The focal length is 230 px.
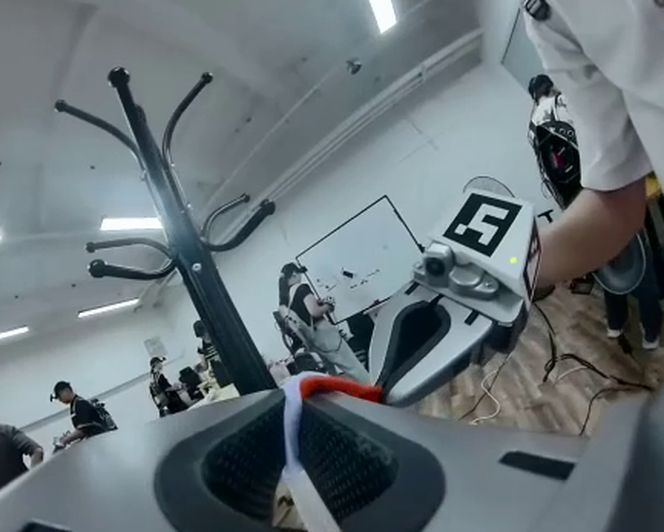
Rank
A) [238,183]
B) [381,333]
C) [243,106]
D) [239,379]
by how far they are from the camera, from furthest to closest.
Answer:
[238,183], [243,106], [239,379], [381,333]

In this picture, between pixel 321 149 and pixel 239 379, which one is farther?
pixel 321 149

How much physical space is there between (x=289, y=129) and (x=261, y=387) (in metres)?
3.587

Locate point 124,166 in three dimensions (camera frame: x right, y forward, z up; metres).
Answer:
(-2.392, 1.983, 1.257)

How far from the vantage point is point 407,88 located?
7.863 feet

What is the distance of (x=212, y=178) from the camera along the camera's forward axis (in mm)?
3249

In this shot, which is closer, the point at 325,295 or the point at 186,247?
the point at 186,247

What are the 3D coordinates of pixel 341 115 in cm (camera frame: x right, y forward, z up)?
(19.3, 305.4, 214.5)

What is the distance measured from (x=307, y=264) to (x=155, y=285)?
11.720 ft

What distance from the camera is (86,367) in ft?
9.264

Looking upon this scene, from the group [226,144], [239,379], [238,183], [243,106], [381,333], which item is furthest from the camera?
[238,183]

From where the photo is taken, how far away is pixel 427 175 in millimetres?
2889

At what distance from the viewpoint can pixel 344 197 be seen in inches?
129.46

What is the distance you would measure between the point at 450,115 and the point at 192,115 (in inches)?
126.41

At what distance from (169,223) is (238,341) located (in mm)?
191

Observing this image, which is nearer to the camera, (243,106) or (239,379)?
(239,379)

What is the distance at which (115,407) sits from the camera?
9.843ft

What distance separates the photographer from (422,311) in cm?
20.7

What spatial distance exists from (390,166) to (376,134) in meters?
0.516

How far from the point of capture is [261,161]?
340.5cm

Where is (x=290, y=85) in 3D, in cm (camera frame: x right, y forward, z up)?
(-46.1, 267.7, 245.7)

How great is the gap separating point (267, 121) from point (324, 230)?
182.4cm

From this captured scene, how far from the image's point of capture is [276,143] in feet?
10.589
